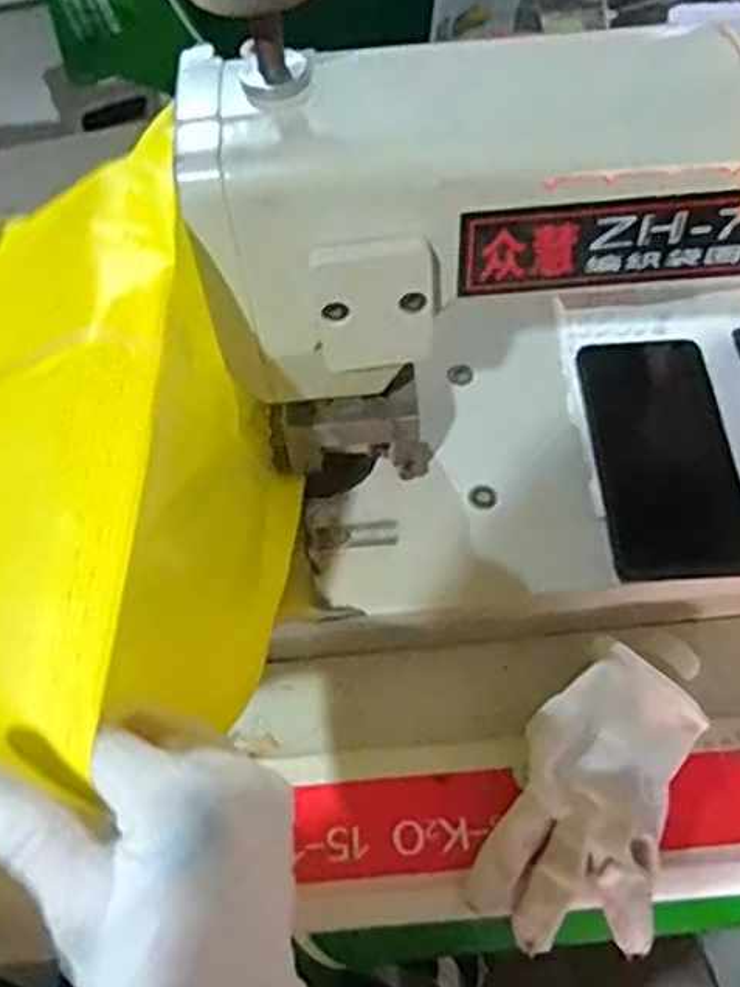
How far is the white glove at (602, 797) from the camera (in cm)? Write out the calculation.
Opposite edges: (621, 641), (542, 954)
Real size ≈ 16.9 cm
Size in the image = √((621 − 542)² + (954 − 641)²) = 323 px
Focal length ≈ 880 px
Depth = focal length × real size / size in the image = 880 × 16.9 / 323 = 46.0 cm
